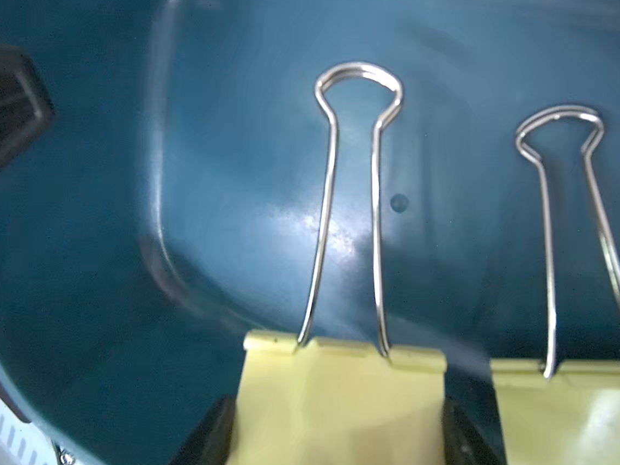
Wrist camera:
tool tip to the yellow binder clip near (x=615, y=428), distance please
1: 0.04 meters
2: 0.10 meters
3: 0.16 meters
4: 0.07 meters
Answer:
4
